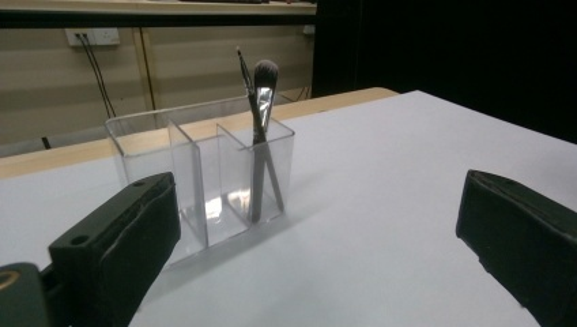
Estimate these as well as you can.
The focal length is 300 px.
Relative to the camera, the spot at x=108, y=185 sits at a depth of 300 millimeters.
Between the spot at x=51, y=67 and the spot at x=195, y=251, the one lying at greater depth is the spot at x=51, y=67.
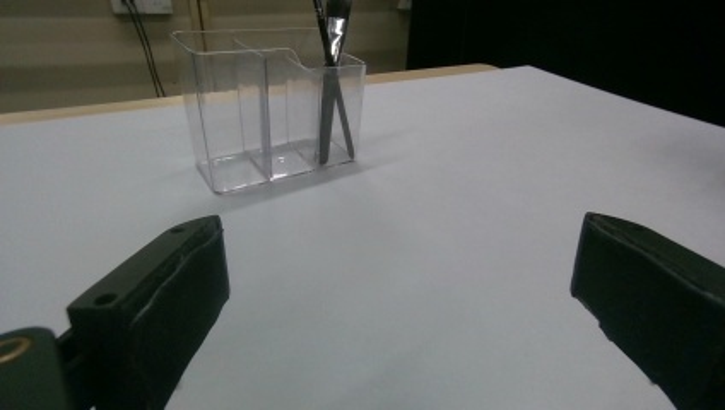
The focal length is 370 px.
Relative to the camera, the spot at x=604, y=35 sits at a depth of 1003 millimeters.
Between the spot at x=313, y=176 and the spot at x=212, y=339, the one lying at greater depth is the spot at x=313, y=176.
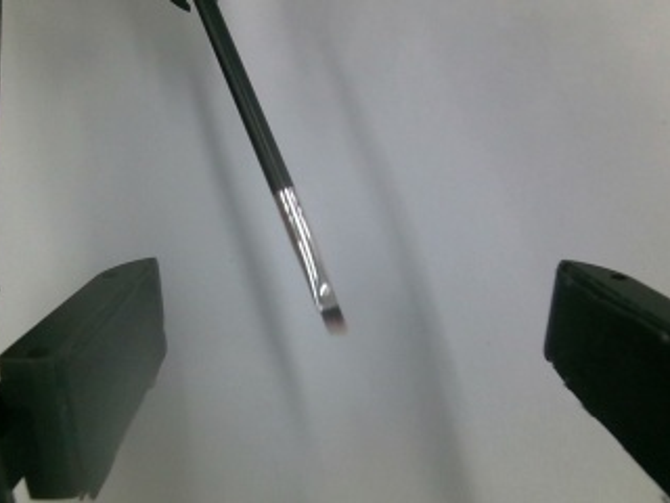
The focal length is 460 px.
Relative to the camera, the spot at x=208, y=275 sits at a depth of 169 millimeters.
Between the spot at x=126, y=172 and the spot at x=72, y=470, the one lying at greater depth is the spot at x=126, y=172.
